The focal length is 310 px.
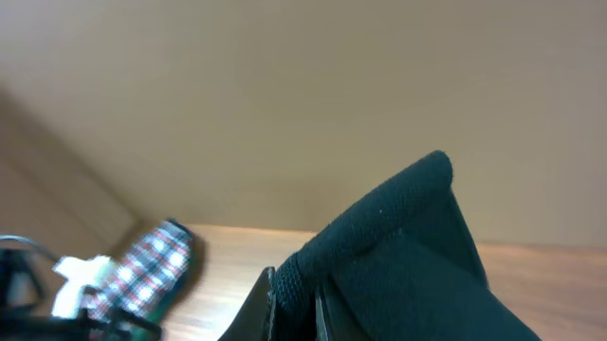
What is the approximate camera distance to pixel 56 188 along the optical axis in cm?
82.2

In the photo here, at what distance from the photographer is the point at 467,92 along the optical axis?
13.46 inches

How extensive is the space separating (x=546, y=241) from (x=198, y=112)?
582mm

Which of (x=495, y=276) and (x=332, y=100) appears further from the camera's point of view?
(x=495, y=276)

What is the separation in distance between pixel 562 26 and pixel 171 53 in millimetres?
462

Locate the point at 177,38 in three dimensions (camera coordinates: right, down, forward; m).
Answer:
(-0.171, -0.183, 0.426)

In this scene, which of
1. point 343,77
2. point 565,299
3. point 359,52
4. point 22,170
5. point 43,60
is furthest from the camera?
point 22,170

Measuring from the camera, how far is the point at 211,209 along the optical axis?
0.762m

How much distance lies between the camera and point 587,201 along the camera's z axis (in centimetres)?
38.6

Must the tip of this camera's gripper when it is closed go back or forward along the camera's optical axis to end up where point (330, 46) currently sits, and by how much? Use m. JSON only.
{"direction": "forward", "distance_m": 0.264}

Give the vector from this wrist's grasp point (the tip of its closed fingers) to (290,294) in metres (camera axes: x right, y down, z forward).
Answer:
(-0.002, -0.004, -0.018)

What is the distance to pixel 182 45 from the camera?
43.2cm

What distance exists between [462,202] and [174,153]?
54.2 cm

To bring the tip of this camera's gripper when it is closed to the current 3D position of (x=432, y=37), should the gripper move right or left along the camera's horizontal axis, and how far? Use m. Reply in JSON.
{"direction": "right", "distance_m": 0.136}

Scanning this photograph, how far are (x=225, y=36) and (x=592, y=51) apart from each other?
15.26 inches

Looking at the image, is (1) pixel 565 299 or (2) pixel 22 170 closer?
(1) pixel 565 299

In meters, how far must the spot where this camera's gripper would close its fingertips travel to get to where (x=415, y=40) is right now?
0.309

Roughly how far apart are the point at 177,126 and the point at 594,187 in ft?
2.050

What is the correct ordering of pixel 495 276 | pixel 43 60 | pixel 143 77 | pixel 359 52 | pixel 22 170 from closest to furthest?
pixel 359 52 → pixel 495 276 → pixel 143 77 → pixel 43 60 → pixel 22 170

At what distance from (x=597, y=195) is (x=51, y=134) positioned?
1.089 metres

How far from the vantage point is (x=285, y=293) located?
0.077 metres

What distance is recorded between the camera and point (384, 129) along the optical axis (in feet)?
1.364

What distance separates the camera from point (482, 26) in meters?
0.291

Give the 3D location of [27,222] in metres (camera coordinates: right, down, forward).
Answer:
(-0.689, 0.133, 0.770)

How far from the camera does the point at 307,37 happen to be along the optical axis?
360 millimetres

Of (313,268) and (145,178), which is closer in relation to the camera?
(313,268)

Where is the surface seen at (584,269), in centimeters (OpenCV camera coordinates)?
(39.9, 14.0, 42.7)
